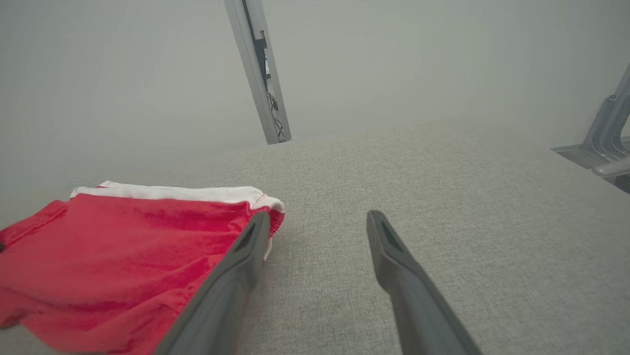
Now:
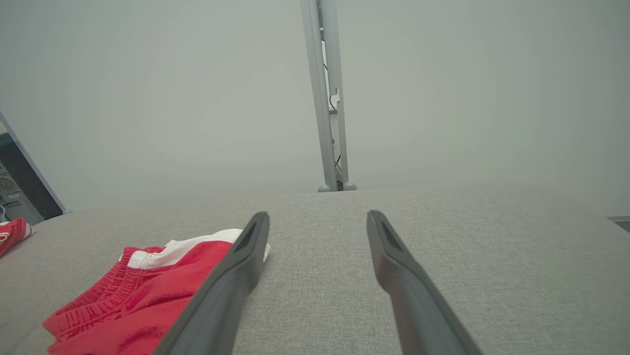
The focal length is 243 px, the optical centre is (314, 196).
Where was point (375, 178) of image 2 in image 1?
[318, 132]
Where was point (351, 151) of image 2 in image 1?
[289, 105]
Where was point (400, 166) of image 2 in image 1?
[342, 117]
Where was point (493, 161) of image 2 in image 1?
[432, 104]
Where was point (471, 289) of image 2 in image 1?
[393, 215]
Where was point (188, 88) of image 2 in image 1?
[85, 44]
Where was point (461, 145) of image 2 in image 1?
[399, 89]
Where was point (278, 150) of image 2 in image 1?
[208, 110]
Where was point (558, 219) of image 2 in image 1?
[484, 142]
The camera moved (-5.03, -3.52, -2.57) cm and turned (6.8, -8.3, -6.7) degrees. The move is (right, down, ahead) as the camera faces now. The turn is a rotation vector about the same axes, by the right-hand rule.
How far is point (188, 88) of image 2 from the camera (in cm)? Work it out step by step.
Same point in image 1: (85, 44)
Lens distortion: too large to triangulate
Depth by eye ≈ 63.1 cm
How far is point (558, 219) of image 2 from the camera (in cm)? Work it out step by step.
Same point in image 1: (484, 142)
Lens distortion: too large to triangulate
Depth by eye ≈ 28.9 cm
